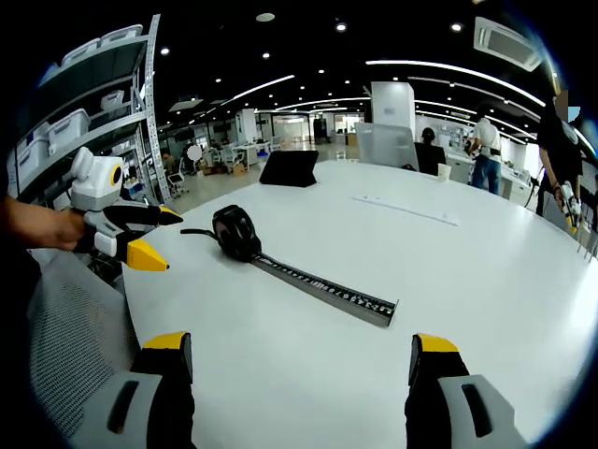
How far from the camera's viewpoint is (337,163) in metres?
1.051

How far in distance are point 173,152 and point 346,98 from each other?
17.798ft

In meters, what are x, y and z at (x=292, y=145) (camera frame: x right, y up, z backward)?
(-0.258, 2.539, -4.966)

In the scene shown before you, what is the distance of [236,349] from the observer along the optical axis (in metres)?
0.183

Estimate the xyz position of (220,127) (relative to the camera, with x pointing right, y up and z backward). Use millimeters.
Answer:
(-2664, 3635, -5351)

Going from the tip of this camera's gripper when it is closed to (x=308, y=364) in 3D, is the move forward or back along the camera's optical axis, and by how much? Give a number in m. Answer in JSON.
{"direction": "forward", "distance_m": 0.043}

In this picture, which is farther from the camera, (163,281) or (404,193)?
(404,193)

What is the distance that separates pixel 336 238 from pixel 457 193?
0.584 metres

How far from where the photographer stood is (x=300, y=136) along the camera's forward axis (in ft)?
16.681

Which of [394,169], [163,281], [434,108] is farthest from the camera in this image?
[434,108]

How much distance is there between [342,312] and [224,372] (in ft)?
0.492

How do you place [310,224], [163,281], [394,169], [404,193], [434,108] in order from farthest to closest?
[434,108]
[394,169]
[404,193]
[310,224]
[163,281]

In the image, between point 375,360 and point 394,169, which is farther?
point 394,169

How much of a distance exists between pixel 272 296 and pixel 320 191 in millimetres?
442

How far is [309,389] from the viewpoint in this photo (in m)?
0.144

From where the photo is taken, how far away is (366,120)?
4437 mm

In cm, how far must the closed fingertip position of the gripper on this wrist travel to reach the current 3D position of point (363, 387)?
9.3

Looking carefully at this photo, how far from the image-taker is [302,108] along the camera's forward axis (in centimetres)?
486.5

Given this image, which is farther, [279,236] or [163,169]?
[163,169]

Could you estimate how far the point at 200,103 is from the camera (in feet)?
13.466

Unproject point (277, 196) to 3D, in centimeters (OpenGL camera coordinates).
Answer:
(-7.8, 13.4, -62.1)

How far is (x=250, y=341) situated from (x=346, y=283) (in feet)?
0.476

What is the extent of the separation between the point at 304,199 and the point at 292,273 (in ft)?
1.062

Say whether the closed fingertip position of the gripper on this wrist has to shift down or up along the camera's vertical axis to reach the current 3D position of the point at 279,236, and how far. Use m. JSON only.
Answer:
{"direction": "up", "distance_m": 0.067}

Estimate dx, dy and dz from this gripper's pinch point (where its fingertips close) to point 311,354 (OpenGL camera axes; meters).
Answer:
(0.005, -0.057, -0.052)

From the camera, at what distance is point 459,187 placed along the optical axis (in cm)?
62.5

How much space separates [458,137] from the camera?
340.8cm
